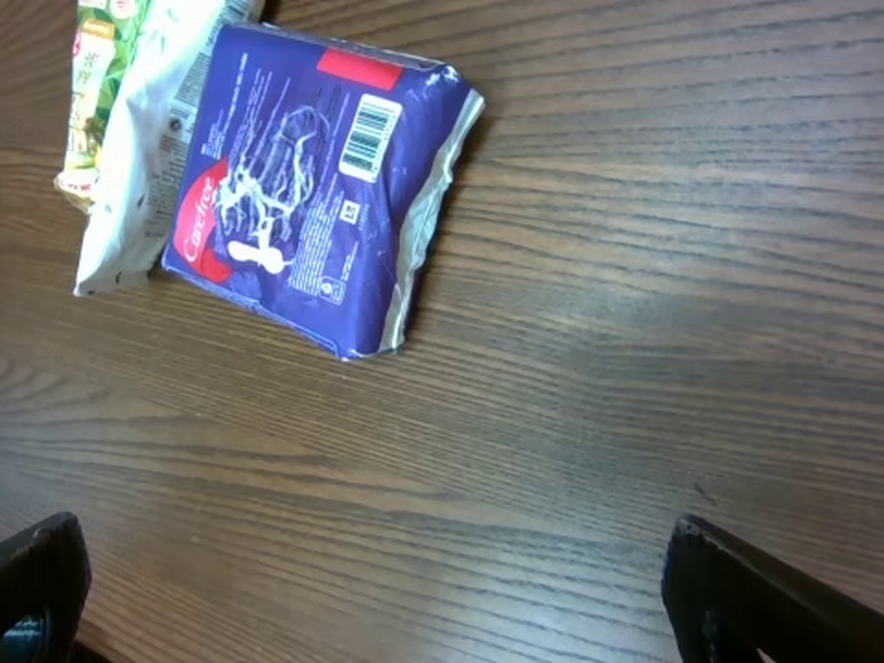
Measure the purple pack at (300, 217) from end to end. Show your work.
Actual size ≈ 12.3 cm
Edge pixels: (267, 315), (358, 47)
Size in pixels = √((358 − 267)² + (315 − 47)²) = 283 px
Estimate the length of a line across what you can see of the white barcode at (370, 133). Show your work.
Actual size ≈ 3.2 cm
Edge pixels: (357, 176), (382, 99)
Size in pixels = √((382 − 357)² + (176 − 99)²) = 81 px
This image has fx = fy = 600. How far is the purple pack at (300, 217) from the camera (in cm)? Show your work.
Depth = focal length × actual size / size in pixels = 600 × 12.3 / 283 = 26.1 cm
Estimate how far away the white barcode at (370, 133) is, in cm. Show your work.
Depth = focal length × actual size / size in pixels = 600 × 3.2 / 81 = 23.7 cm
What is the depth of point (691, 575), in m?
0.086
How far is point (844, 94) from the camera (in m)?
0.216
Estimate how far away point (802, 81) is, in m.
0.221
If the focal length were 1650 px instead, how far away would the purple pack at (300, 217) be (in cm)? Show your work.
Depth = focal length × actual size / size in pixels = 1650 × 12.3 / 283 = 71.7 cm
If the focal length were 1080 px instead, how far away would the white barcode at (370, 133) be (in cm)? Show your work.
Depth = focal length × actual size / size in pixels = 1080 × 3.2 / 81 = 42.7 cm
